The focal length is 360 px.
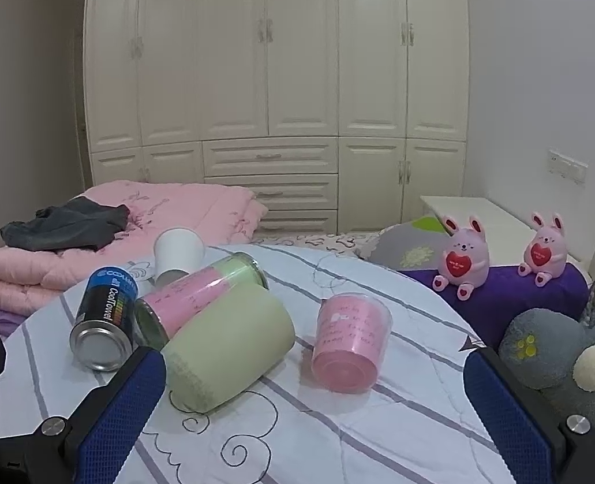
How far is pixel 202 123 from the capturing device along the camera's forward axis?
6.394 feet

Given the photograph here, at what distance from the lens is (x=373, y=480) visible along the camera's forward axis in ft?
0.640

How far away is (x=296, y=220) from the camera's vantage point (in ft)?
7.069

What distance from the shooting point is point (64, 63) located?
2724mm

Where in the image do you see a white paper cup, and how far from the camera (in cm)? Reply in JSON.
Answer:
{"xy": [177, 255], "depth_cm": 41.4}

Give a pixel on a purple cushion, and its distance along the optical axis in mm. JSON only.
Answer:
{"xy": [522, 293], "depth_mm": 670}

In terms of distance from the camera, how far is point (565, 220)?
3.469ft

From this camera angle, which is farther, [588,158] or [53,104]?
[53,104]

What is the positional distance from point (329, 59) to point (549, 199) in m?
1.344

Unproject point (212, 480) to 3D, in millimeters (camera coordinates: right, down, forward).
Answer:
(-60, 161, 198)

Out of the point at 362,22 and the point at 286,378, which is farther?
the point at 362,22

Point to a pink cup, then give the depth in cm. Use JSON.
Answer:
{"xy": [352, 342], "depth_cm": 26.5}

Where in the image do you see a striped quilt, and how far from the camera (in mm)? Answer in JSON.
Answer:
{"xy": [349, 460], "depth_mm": 213}

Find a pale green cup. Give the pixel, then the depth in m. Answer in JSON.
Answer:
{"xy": [228, 345], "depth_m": 0.260}

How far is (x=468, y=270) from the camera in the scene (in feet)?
2.154

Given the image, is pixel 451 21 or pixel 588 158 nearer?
pixel 588 158

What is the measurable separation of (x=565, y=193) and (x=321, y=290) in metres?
1.174

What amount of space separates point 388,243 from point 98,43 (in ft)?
6.849

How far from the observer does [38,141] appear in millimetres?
2573

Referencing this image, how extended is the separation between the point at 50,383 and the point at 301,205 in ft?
6.247

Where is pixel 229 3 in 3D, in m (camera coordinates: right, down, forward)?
(-0.397, -1.354, 1.671)

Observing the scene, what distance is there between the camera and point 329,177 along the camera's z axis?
2.055 meters
